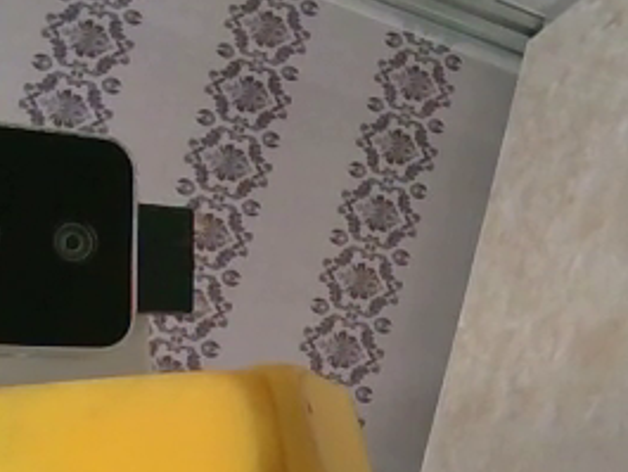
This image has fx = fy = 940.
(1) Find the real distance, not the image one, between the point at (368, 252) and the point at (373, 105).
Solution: Just about 12.5 centimeters.
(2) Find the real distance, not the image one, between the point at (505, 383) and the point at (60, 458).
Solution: Just about 53.4 centimeters.
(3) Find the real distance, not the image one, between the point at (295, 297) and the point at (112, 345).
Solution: Just about 58.2 centimeters.
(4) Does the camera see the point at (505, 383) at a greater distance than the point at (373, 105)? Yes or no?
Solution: No
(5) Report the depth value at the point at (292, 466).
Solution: It's roughly 9.2 centimeters from the lens.
